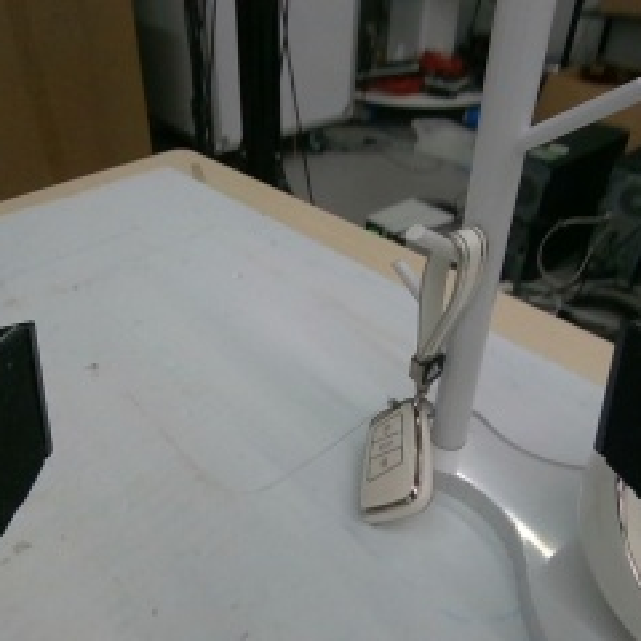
Tell me the distance between the camera and the fob @ (399, 444).
315 millimeters
Can I get the width of the fob @ (399, 444)?
37 millimeters
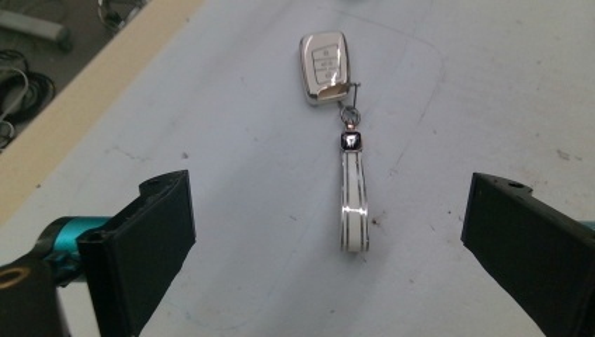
Tell me the distance between the camera and the fob @ (323, 45).
258 millimeters
